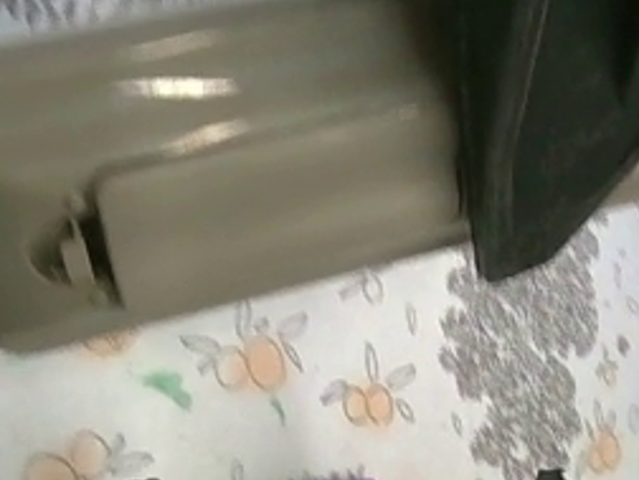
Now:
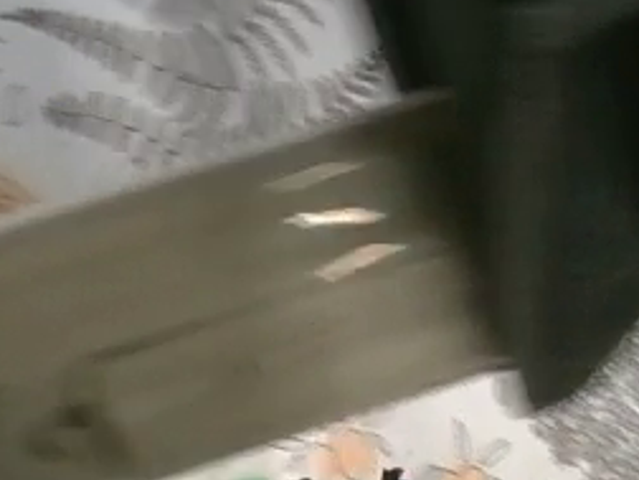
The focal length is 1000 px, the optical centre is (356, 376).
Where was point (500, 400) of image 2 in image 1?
[410, 327]
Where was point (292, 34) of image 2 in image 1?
out of view
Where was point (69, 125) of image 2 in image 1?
out of view
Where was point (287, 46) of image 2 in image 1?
out of view
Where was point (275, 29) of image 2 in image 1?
out of view
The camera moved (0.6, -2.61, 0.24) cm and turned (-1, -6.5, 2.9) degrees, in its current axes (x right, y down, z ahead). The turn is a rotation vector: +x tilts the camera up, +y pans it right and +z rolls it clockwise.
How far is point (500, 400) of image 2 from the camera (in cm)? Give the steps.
Match in image 1: (410, 327)
Lens distortion: small
Corrected for the turn = (410, 327) rotated by (1, 6.5, -2.9) degrees = (522, 303)
Disparity in y = 303 - 400 = -97 px
Pixels from centre = 303 - 376 = -73 px
Depth = (focal length * move down - pixels from centre * move ahead) / disparity = (1000 * (-2.61) - (-73) * 0.24) / (-97) = (-2610 - (-17.52)) / (-97) = -2592.48 / (-97) = 26.7 cm
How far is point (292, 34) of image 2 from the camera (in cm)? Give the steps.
Match in image 1: out of view, so can't triangulate
Depth by eye ~ 25.2 cm
